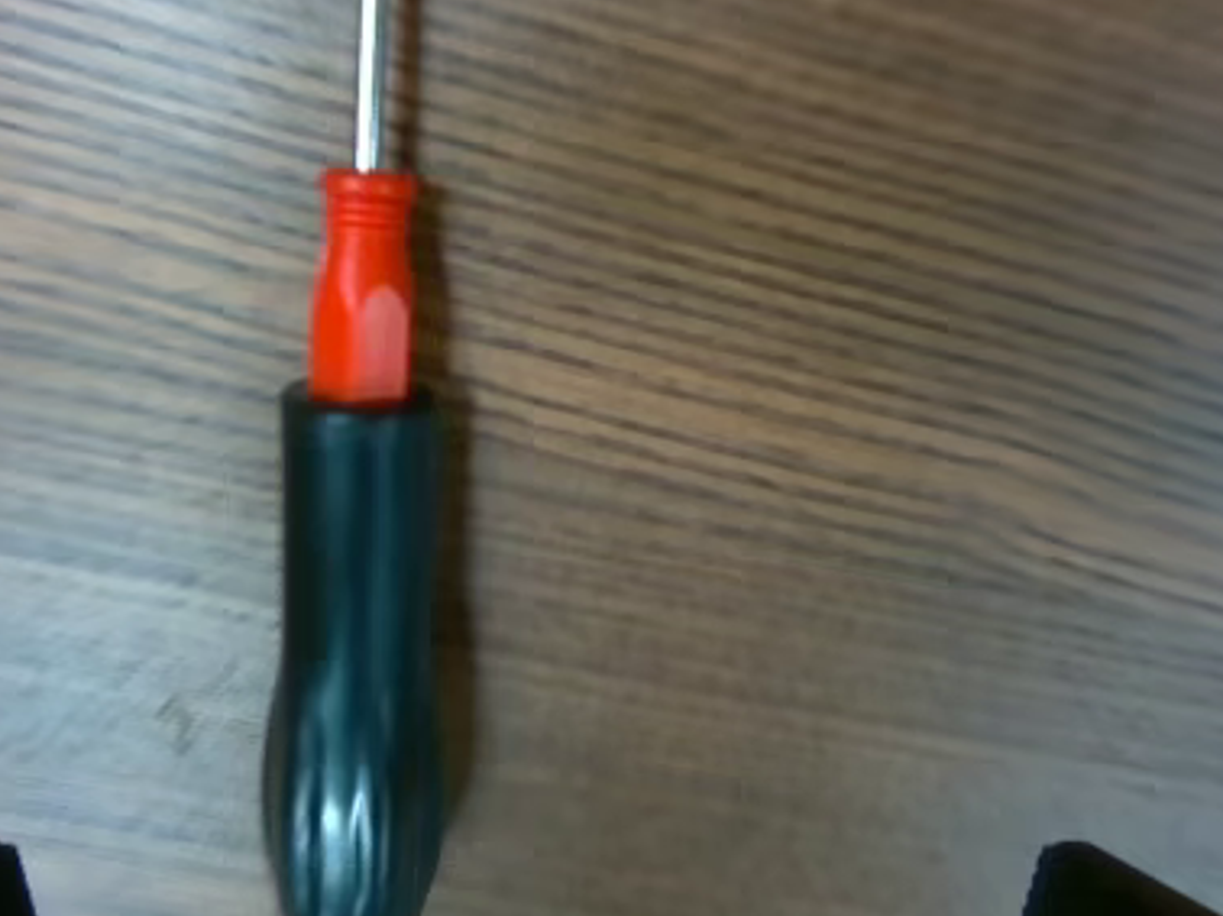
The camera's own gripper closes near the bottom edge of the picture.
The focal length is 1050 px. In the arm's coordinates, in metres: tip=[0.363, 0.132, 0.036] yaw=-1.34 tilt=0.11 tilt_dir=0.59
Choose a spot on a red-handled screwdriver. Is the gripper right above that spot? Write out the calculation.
Red-handled screwdriver: pixel (351, 778)
Going straight down, the gripper lands at: (545, 650)
Offset right in the picture ≈ -0.023 m
Offset up in the picture ≈ -0.008 m
Picture right, in the arm's axes = (cos(yaw), sin(yaw)) = (cos(-1.34), sin(-1.34)) = (0.229, -0.973)
Picture up, in the arm's axes = (-sin(yaw), cos(yaw)) = (0.973, 0.229)
Move = offset right × picture right + offset up × picture up = -0.023 × (0.229, -0.973) + (-0.008) × (0.973, 0.229) = (-0.013, 0.021) m
New position = tip + move = (0.363, 0.132) + (-0.013, 0.021) = (0.350, 0.153) m
Distance to move = √((-0.013)² + 0.021²) = 0.025 m
Lined up (within 0.02 m)? 0.025 ≥ 0.02, so no
